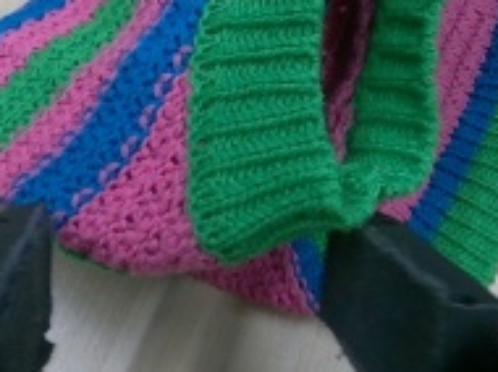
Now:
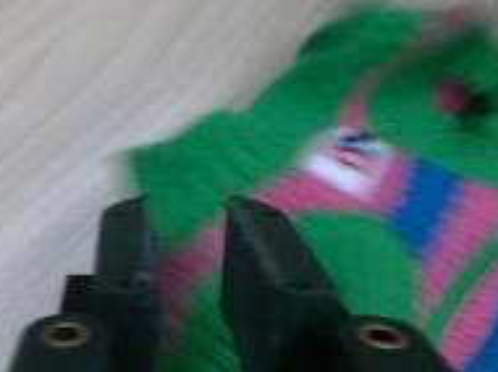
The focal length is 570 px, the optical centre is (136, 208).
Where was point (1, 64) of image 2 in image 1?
out of view
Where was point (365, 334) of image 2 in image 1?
on the gripper
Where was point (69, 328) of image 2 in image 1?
on the gripper
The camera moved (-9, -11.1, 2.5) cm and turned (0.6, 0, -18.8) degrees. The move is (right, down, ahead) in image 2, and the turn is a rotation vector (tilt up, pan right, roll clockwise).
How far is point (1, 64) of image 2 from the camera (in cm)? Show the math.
Same point in image 1: out of view, so can't triangulate
Depth ~ 20.4 cm
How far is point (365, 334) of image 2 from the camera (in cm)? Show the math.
Same point in image 1: it moves with the camera, so can't triangulate
Depth ~ 7.1 cm
